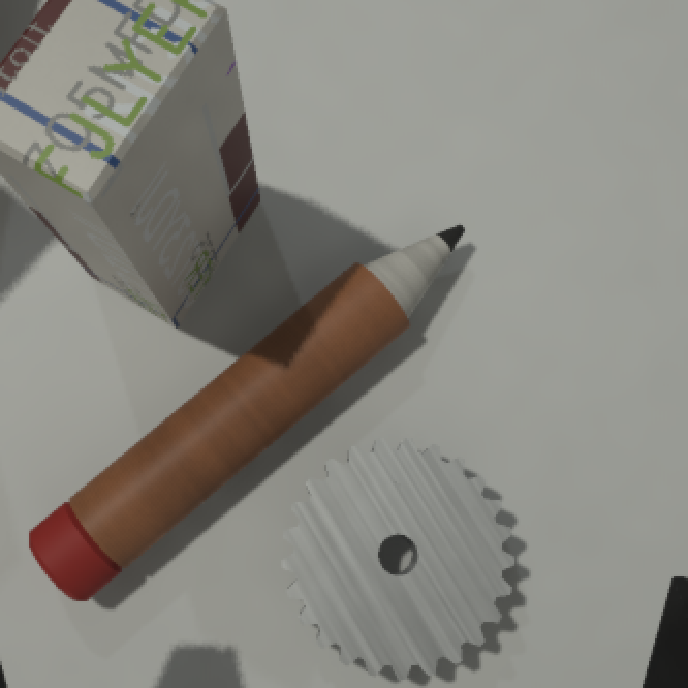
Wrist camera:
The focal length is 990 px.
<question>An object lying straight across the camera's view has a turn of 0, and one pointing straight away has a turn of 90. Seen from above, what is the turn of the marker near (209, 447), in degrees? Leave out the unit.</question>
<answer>41</answer>
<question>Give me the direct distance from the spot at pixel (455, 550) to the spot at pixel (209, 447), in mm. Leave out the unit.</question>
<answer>41</answer>
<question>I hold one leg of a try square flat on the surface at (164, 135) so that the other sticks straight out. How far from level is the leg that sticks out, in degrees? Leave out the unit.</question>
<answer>0</answer>
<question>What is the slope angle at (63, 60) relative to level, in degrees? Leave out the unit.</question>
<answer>0</answer>
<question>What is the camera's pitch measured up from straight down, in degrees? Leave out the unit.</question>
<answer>11</answer>
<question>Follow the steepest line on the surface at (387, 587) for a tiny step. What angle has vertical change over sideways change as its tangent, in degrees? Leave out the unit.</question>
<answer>1</answer>
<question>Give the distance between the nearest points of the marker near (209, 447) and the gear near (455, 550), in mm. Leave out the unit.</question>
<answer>8</answer>
